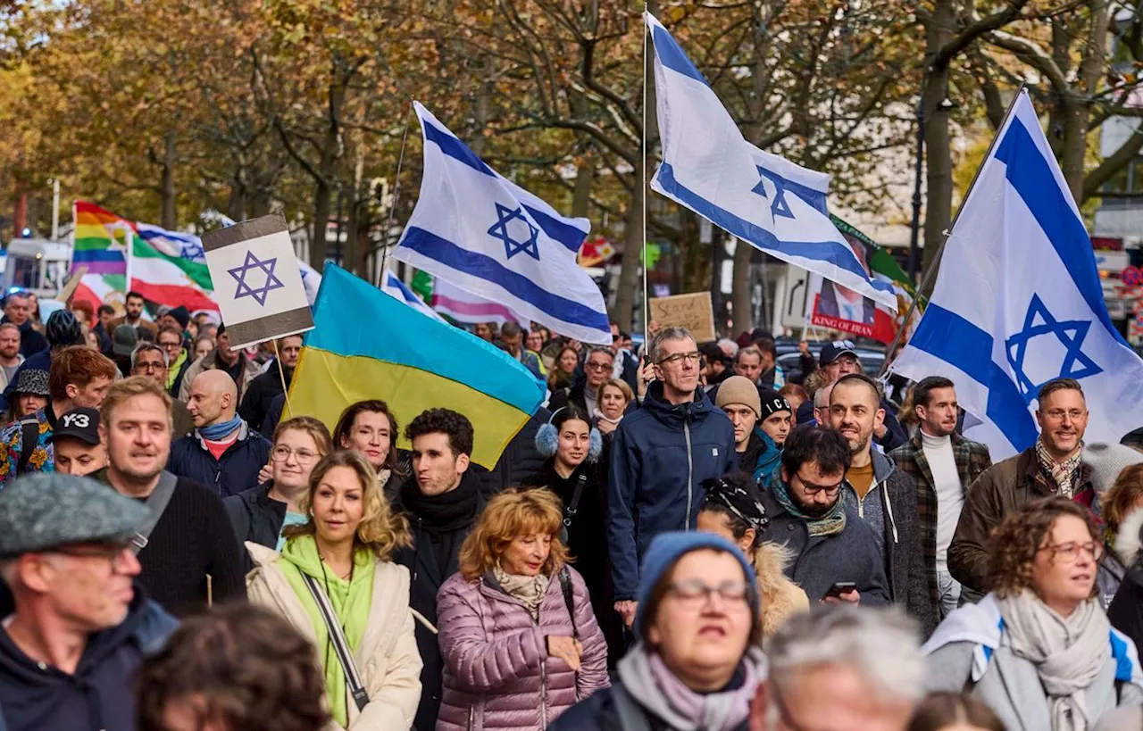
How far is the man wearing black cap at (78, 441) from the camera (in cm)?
1325.0
